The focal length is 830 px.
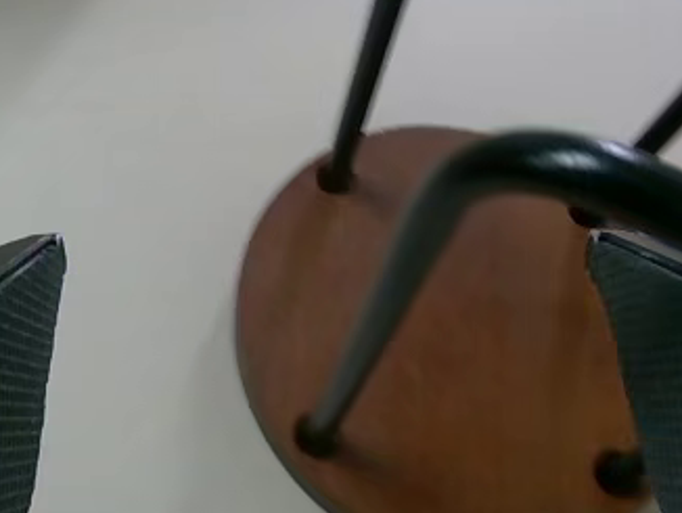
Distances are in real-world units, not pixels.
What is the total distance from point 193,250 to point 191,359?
1.09 inches

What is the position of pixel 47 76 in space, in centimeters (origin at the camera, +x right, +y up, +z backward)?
(-8.0, 4.9, -21.6)

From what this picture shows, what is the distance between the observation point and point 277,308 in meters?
0.193

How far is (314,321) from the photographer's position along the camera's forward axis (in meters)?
0.194

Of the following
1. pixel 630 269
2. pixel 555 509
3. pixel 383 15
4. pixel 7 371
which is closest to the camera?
pixel 7 371

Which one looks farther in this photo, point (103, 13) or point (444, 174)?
point (103, 13)

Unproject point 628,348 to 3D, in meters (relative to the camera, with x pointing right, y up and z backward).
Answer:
(0.033, -0.010, -0.101)

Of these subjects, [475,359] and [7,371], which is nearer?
[7,371]

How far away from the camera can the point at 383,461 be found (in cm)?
18.3

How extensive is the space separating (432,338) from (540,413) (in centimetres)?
2.8

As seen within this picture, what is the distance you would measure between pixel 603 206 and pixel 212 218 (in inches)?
5.59

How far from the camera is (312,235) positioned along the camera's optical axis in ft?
0.667

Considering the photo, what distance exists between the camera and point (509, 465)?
188 millimetres

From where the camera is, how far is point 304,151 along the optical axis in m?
0.221

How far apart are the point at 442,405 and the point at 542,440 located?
0.075 feet

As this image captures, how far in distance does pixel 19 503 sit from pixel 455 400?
0.405ft

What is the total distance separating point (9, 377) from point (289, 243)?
12.4 cm

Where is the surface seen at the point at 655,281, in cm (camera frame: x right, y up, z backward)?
(3.4, -0.2, -9.4)

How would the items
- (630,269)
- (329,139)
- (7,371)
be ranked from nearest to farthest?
(7,371) < (630,269) < (329,139)

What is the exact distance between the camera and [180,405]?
185 millimetres

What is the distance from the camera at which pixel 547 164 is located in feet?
0.248

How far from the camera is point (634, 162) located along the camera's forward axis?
0.244 ft

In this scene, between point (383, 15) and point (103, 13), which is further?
point (103, 13)
